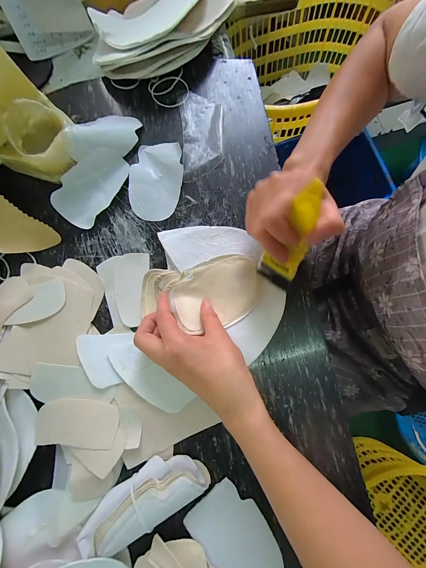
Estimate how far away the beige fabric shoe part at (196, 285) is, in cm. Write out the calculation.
Opposite edges: (141, 306), (265, 282)
Actual span ≈ 15.1 cm
Span in pixels = sqrt((265 - 141)^2 + (306 - 282)^2) = 126 px
Focal length ≈ 220 px
Depth = focal length * actual span / span in pixels = 220 * 15.1 / 126 = 26.4 cm
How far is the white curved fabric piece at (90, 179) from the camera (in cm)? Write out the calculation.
Opposite edges: (109, 115), (80, 228)
Actual span ≈ 15.4 cm
Span in pixels = sqrt((109 - 80)^2 + (228 - 115)^2) = 117 px
Depth = focal length * actual span / span in pixels = 220 * 15.4 / 117 = 29.0 cm
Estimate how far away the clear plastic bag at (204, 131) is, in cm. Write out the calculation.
Opposite edges: (190, 91), (195, 180)
Actual span ≈ 12.6 cm
Span in pixels = sqrt((195 - 190)^2 + (180 - 91)^2) = 89 px
Depth = focal length * actual span / span in pixels = 220 * 12.6 / 89 = 31.1 cm
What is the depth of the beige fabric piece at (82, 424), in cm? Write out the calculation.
Opposite edges: (36, 419), (118, 426)
Actual span ≈ 9.1 cm
Span in pixels = sqrt((118 - 36)^2 + (426 - 419)^2) = 82 px
Depth = focal length * actual span / span in pixels = 220 * 9.1 / 82 = 24.4 cm
